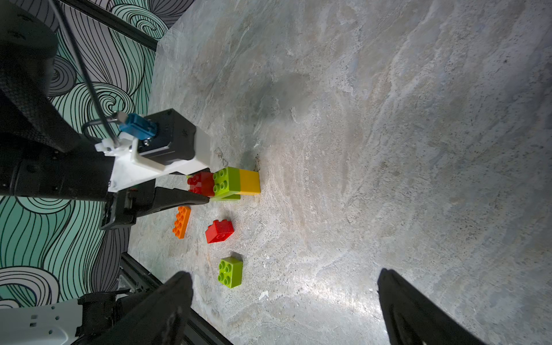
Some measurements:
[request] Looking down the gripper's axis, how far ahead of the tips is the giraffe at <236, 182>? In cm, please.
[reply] Still 16.6 cm.
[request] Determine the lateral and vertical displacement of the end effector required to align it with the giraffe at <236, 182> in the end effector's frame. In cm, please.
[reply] Move 6.3 cm left and 4.2 cm down.
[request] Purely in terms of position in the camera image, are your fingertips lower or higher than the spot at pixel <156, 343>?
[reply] The fingertips are higher in the camera image.
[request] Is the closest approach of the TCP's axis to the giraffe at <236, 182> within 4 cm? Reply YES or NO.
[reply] NO
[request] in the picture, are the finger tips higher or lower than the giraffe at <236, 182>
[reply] In the picture, the finger tips appear lower than the giraffe at <236, 182>.
